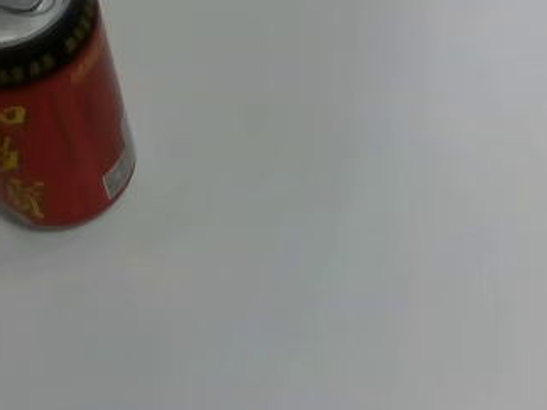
Who's farther from the camera here, the surface at column 542, row 59 or the surface at column 522, row 380?

surface at column 542, row 59

I need to know which of the surface at column 24, row 154 and the surface at column 318, row 49 is farther from the camera.

surface at column 318, row 49

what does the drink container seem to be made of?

metal, probably aluminum

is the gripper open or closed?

can't tell, it's not in view

The surface at column 350, row 188 is how far from the camera? Give it in cm. Leave out the unit.

41.1

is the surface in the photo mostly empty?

yes, mostly empty

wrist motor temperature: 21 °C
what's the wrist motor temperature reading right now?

21 °C

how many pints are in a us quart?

2 pints

what depth is the red can at column 27, row 83 at
Give it in cm. Leave out the unit.

31.2

